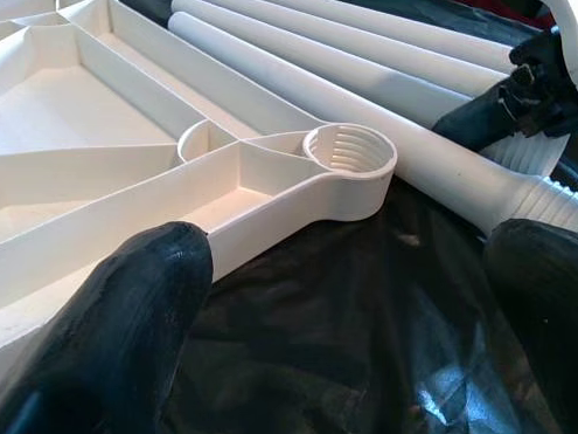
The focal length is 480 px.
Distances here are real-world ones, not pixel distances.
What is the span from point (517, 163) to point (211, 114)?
21.0 centimetres

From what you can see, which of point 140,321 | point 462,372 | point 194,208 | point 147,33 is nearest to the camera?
point 140,321

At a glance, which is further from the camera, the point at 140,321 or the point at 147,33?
the point at 147,33

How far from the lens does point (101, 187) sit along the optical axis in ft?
0.83

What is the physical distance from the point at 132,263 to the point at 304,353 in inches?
5.45

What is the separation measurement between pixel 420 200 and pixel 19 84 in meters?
0.30

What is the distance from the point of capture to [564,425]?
7.3cm

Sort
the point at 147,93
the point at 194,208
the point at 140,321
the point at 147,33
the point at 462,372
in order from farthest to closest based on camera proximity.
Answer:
the point at 147,33 → the point at 147,93 → the point at 194,208 → the point at 462,372 → the point at 140,321

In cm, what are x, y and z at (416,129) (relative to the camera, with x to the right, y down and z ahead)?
(7.9, -5.4, 28.7)

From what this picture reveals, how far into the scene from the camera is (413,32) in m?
0.42

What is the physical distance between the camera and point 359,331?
210mm

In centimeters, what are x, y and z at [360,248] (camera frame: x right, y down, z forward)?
(3.8, 1.7, 24.7)

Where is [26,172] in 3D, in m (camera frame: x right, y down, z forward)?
(-0.129, -0.022, 0.235)

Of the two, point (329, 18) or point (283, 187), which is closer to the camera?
point (283, 187)

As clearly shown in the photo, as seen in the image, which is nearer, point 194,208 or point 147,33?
point 194,208

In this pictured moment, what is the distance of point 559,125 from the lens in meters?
0.24

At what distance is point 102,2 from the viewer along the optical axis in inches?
17.01

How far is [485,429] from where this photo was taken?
7.08 inches

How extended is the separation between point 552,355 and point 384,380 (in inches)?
4.89

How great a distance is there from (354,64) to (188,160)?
0.577ft

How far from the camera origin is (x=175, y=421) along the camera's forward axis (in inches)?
6.93

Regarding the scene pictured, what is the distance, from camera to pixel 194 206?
0.25 metres

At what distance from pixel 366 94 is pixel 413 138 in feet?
0.30
